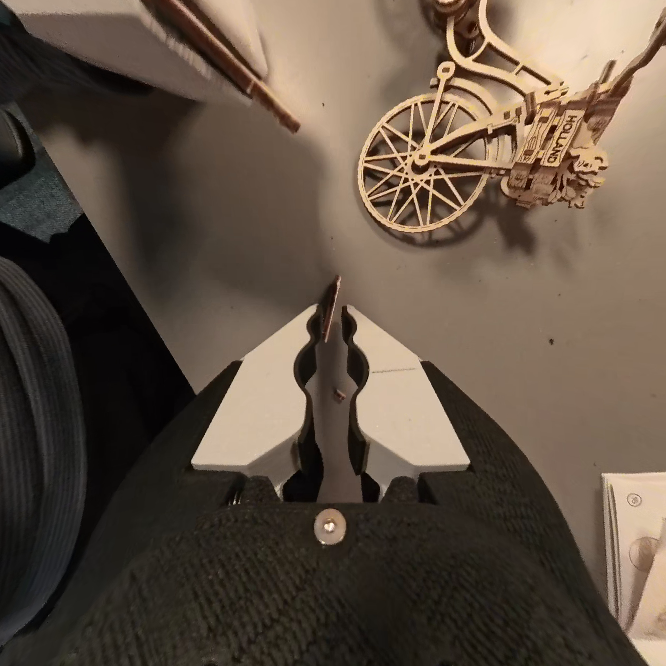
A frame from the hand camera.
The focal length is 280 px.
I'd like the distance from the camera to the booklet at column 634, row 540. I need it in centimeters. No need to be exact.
14 cm
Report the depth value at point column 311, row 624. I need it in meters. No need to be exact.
0.04 m
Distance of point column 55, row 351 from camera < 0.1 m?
No
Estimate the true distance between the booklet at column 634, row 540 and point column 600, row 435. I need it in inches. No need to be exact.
2 in
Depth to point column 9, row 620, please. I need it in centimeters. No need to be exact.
20 cm
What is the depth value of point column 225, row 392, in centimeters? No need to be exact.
8 cm
